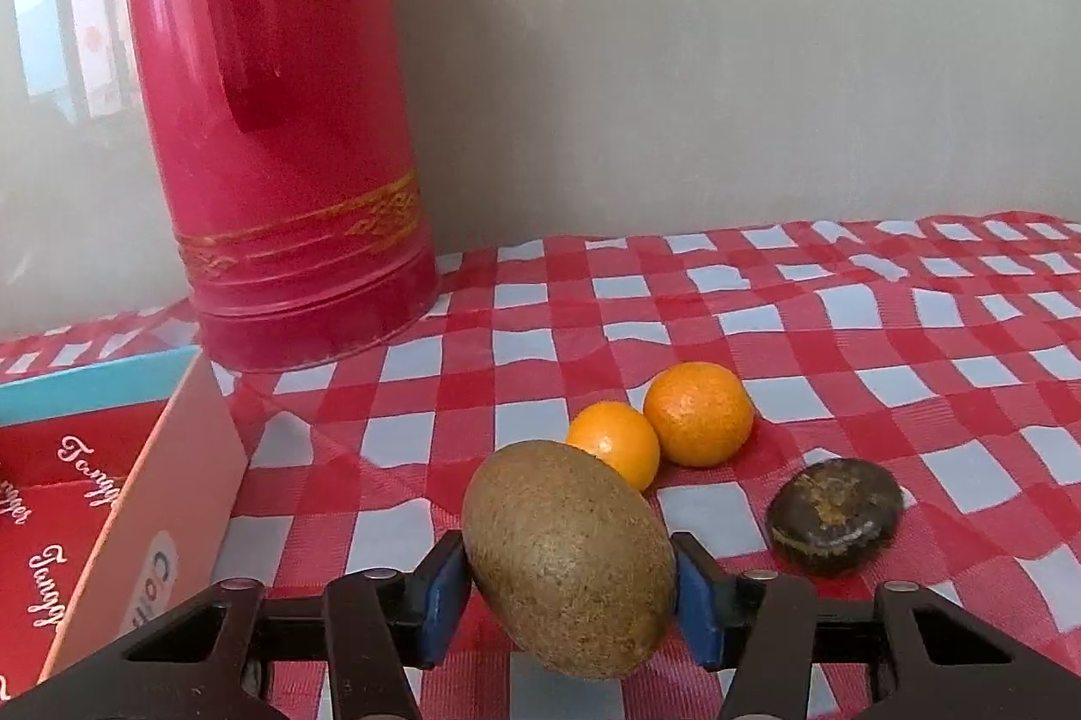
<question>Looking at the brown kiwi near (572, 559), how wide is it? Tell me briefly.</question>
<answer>The brown kiwi near (572, 559): about 3.8 cm.</answer>
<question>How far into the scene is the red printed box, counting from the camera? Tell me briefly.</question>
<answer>It's 22.0 cm away.</answer>
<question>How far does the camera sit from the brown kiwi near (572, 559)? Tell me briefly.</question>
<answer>Depth: 11.6 cm.</answer>
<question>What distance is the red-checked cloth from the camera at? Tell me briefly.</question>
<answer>23.7 cm from the camera.</answer>
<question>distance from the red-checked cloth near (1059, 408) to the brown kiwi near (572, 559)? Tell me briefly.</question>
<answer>Approximately 25.9 cm.</answer>
